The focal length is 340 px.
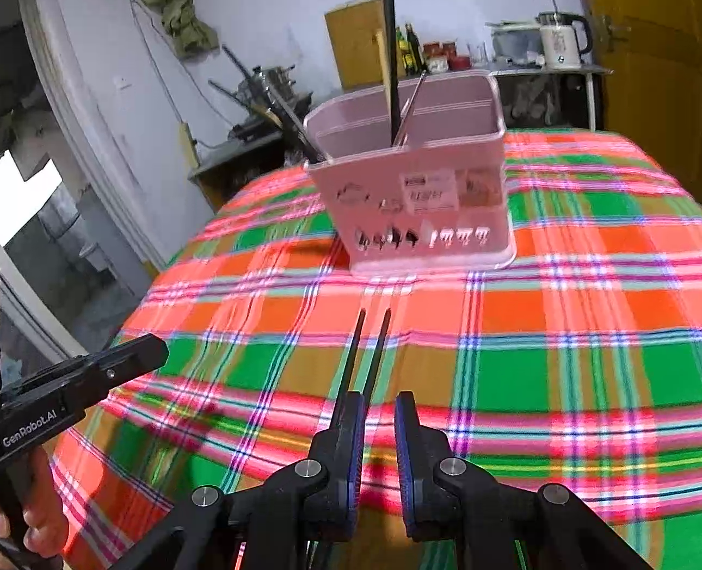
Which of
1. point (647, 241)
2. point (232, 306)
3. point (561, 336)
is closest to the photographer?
point (561, 336)

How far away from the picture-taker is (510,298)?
21.9 cm

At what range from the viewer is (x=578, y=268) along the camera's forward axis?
214 mm

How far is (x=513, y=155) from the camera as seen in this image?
389 millimetres

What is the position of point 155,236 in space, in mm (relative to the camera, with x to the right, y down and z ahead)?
(-850, -229, 1269)

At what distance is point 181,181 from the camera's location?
1348 millimetres

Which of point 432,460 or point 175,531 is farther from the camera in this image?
point 432,460

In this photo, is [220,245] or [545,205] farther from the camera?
[220,245]

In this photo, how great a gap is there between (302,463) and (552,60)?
142.4cm

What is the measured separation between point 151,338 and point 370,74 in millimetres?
1616

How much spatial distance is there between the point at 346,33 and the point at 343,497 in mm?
1758

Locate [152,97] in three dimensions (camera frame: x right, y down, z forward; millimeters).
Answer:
(-902, -862, 1135)

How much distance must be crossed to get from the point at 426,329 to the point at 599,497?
157mm

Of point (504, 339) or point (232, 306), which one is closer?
point (504, 339)

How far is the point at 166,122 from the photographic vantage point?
1.229 m

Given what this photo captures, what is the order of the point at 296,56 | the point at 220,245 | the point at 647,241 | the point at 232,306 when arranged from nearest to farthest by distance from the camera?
the point at 647,241 → the point at 232,306 → the point at 220,245 → the point at 296,56

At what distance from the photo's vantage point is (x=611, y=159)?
0.987 ft

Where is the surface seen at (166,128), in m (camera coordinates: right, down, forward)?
(-0.841, -0.724, 1.231)

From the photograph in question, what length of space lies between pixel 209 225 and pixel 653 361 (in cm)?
61.7

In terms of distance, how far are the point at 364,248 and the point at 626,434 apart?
0.238 meters

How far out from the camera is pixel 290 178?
61.0cm

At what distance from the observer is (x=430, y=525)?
0.195 ft

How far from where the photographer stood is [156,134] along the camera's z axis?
46.90 inches
